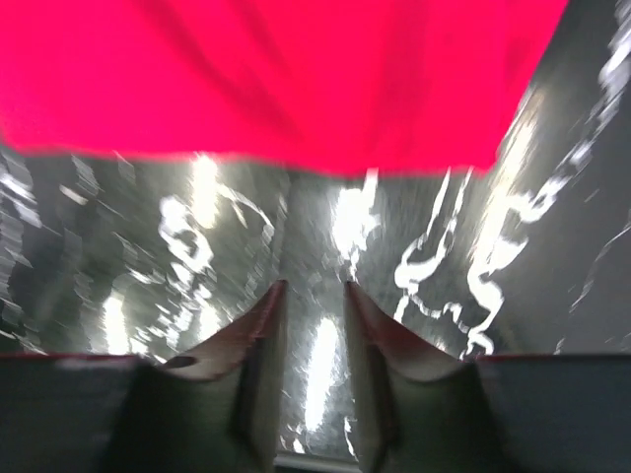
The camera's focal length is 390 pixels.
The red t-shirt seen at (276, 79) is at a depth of one hundred sixty-seven millimetres.
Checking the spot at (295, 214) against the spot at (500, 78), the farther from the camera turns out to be the spot at (295, 214).
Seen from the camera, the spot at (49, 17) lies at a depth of one hundred fifty-one millimetres.
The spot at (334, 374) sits two hundred sixty millimetres from the camera.
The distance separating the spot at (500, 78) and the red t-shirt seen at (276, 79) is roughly ninety-four millimetres.
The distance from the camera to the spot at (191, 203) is two hundred five millimetres.
